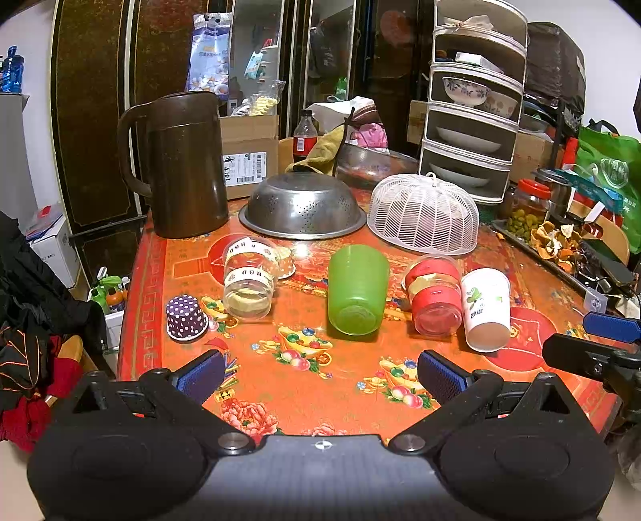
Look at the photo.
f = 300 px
[request] How far would I have to move to get from the red patterned table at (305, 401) to the tiered dish rack at (473, 120) in a straight line? I need it in centimeters. Tell me briefly.
[reply] Approximately 61.7 centimetres.
[request] Could you tell me whether the green cup at (357, 289) would fit into a gap 10 centimetres wide? Answer yes or no.
[reply] yes
[request] Work out how far the upturned steel colander is from the camera's viewpoint. I need it in centimeters. Tell me briefly.
[reply] Somewhere near 49.3 centimetres.
[request] As seen in the photo, which lies farther from the camera: the tiered dish rack or the white paper cup at (486, 309)? Answer in a sentence.
[reply] That would be the tiered dish rack.
[request] Give me the depth of the purple dotted cup at (185, 317). I need it in centimeters. Tell me briefly.
[reply] 27.8 centimetres or so.
